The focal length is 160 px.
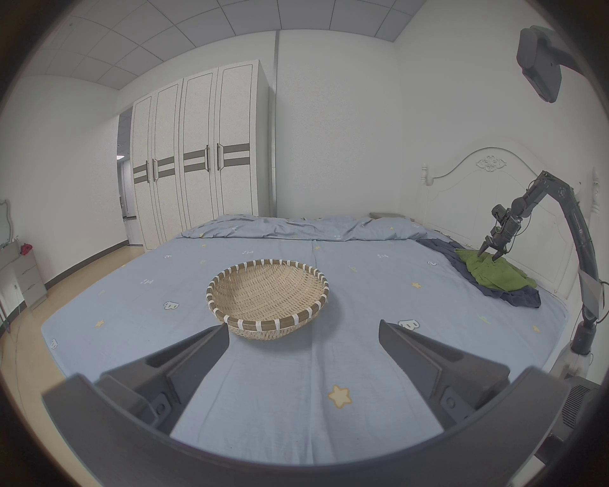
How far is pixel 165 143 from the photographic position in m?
1.157

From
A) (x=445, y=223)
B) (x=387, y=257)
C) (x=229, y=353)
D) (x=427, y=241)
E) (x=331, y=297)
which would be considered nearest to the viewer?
(x=229, y=353)

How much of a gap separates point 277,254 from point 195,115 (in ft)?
5.107

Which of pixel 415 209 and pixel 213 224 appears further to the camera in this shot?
pixel 415 209

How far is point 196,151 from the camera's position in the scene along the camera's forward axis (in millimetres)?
1213

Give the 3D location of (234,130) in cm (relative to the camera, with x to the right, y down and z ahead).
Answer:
(-59.7, -96.9, 117.4)

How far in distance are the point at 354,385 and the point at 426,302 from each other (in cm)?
32.4

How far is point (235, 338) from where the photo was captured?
0.290 meters

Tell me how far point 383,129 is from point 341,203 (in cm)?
105.4

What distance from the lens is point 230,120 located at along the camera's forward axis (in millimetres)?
1139

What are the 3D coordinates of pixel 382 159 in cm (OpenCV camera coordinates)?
(94.0, -101.2, 171.8)

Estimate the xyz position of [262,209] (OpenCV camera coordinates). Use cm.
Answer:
(-40.5, -33.7, 156.6)

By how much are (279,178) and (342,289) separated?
165.6 centimetres

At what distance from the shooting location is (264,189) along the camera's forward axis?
1.620 metres

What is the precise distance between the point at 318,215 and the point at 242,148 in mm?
1092

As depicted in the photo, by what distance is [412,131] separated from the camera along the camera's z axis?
54.08 inches

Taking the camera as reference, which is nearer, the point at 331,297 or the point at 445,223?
the point at 331,297

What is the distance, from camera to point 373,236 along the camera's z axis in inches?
35.94

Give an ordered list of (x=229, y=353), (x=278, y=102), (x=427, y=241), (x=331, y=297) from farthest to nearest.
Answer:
(x=278, y=102) > (x=427, y=241) > (x=331, y=297) > (x=229, y=353)

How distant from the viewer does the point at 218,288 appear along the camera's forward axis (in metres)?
0.364

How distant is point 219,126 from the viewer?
1.152m

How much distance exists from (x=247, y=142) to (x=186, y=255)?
1.060 metres

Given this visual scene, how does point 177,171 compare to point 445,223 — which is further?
point 177,171
